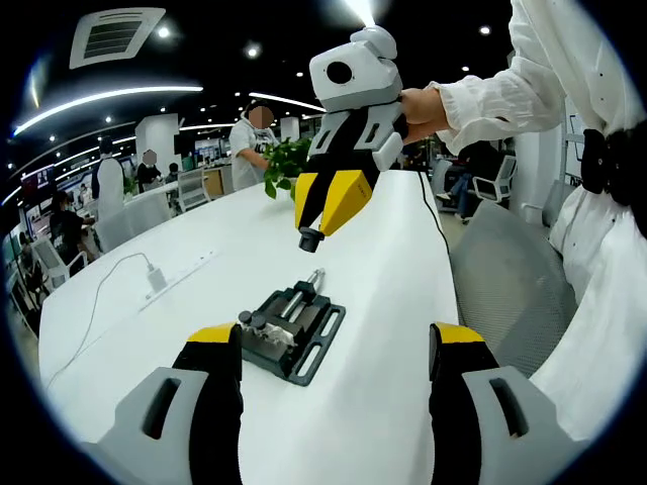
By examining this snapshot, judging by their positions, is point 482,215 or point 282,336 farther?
point 482,215

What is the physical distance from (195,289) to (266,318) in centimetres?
24.1

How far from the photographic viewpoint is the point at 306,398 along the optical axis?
193 mm

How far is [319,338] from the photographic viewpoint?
10.76 inches

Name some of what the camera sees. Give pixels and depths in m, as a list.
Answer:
- stopper (310, 241): 0.147 m
- vise (294, 327): 0.251 m

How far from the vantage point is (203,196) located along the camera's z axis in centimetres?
275.8

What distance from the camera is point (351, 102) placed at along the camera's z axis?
6.77 inches

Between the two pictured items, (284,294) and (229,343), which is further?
(284,294)

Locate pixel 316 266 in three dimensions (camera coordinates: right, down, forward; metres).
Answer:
(-0.028, 0.067, 0.467)

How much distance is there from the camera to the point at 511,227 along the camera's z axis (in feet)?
0.92

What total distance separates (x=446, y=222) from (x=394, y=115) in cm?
245.1

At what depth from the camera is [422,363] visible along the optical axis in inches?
8.83

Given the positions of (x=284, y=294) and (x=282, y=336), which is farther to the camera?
(x=284, y=294)

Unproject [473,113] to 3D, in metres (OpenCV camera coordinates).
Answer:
(0.174, -0.148, 0.183)

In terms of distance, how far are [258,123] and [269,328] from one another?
1.68 m

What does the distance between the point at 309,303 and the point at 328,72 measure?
0.995 feet

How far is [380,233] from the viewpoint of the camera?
0.61 m

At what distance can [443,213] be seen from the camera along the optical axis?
2.50 m
